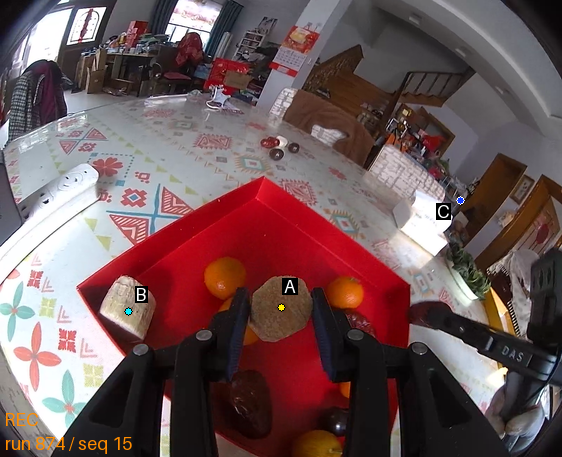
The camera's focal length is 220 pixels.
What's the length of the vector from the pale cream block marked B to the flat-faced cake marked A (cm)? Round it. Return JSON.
{"estimate_cm": 9}
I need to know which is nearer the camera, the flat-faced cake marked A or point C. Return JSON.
{"estimate": "flat-faced cake marked A"}
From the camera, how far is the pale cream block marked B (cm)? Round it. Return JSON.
{"estimate_cm": 10}
